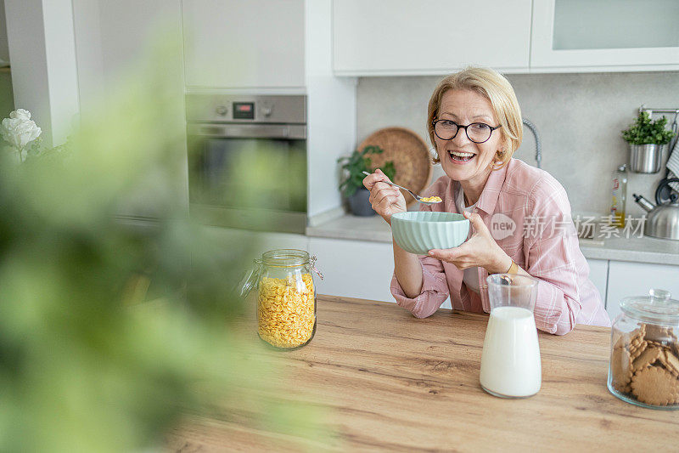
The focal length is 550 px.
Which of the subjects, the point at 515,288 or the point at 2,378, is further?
the point at 515,288

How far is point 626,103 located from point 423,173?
101cm

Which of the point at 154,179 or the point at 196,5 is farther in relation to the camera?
the point at 196,5

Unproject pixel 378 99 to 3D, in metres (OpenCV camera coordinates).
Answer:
(0.22, -0.69, 3.03)

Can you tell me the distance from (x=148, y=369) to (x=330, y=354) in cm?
84

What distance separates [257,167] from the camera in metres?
0.26

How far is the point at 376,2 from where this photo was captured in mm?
2539

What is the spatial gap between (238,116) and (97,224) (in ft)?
7.86

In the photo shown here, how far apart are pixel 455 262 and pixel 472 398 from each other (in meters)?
0.31

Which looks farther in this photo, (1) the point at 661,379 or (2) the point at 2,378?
(1) the point at 661,379

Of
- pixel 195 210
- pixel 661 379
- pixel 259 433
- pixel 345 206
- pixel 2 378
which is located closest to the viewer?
pixel 2 378

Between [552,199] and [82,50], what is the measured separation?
1362mm

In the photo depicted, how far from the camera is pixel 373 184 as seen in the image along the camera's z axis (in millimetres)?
1342

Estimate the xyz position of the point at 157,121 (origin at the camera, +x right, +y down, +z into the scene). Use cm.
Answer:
(-8, -4, 24)

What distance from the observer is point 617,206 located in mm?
2621

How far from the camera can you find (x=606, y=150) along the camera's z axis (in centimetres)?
267

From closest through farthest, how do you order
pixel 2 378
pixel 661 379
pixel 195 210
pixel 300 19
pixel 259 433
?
pixel 2 378, pixel 195 210, pixel 259 433, pixel 661 379, pixel 300 19

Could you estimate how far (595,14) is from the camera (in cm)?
232

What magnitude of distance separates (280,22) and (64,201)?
7.75 ft

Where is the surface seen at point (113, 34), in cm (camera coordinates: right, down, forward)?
(-36, -31, 88)

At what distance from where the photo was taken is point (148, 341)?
24 centimetres

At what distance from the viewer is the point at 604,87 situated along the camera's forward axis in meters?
2.63

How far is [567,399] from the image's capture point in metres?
0.88
